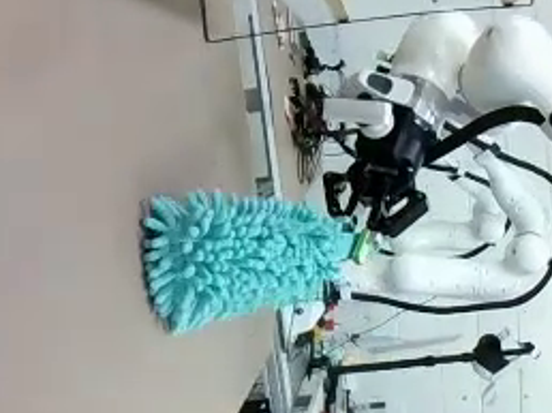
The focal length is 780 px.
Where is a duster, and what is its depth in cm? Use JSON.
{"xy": [238, 257], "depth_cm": 62.0}
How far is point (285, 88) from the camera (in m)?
2.11
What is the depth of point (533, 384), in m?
3.48
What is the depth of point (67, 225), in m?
0.44
